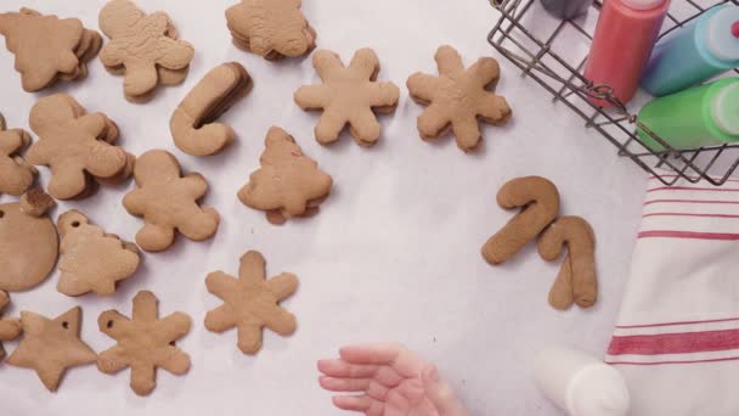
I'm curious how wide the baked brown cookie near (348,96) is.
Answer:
3.4 in.
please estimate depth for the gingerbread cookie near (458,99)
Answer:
33.1 in.
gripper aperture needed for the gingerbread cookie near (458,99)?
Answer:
3.5 in.
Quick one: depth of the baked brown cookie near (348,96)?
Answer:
33.4 in.
